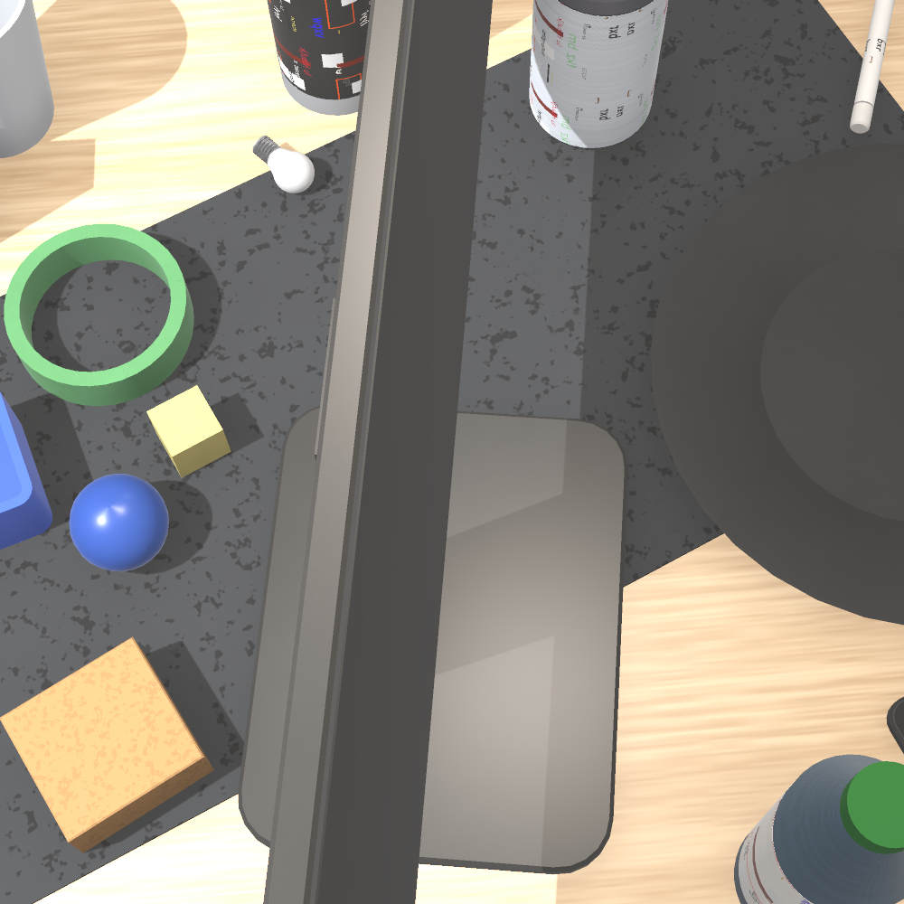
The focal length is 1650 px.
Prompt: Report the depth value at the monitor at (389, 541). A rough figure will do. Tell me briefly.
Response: 40 cm from the camera.

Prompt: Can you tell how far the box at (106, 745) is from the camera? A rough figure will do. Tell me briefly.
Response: The box at (106, 745) sits about 73 cm away.

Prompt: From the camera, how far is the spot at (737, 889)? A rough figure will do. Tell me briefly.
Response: The spot at (737, 889) sits about 73 cm away.

